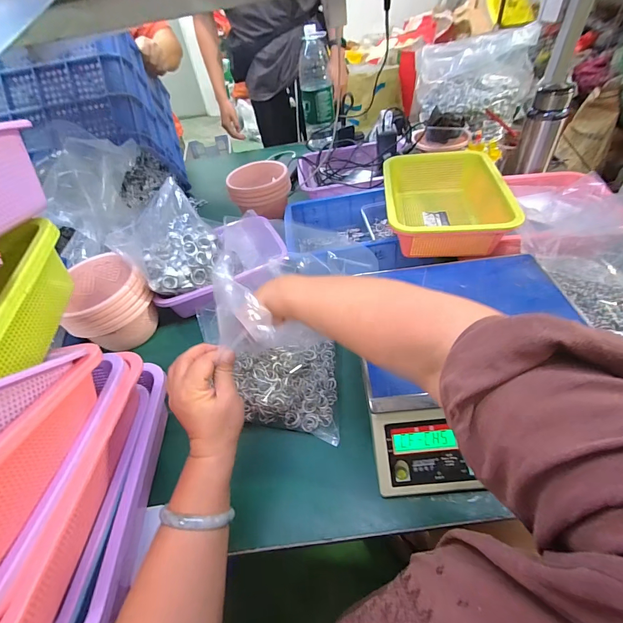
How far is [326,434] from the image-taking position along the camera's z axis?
0.446 m

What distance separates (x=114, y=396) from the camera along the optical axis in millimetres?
348

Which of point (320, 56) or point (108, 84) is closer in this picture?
point (108, 84)

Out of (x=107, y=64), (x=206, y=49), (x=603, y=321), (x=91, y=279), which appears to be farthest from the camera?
(x=206, y=49)

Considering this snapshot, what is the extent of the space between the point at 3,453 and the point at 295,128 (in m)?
1.303

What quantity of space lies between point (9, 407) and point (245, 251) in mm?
507

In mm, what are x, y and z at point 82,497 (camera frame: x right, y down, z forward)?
(-221, 180, 317)

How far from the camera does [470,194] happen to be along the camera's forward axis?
631 millimetres

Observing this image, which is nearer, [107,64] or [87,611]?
[87,611]

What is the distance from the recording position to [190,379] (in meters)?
0.326

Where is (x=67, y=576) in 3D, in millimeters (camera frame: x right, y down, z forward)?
(-214, 233, 288)

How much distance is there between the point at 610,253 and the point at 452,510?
0.375 meters

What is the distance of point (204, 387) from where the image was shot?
0.325m

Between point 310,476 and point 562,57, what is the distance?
2.989ft

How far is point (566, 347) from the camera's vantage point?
0.175 m

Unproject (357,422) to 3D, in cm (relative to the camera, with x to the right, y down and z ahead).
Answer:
(6.5, 15.7, 46.2)

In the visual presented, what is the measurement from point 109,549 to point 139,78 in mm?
885

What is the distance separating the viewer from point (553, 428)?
16.2 cm

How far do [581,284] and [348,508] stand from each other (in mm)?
465

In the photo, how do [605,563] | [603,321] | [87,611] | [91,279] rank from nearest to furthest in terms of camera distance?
1. [605,563]
2. [87,611]
3. [603,321]
4. [91,279]

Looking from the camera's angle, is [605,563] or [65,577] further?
[65,577]

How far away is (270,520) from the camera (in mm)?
389

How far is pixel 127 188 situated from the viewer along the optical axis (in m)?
0.880
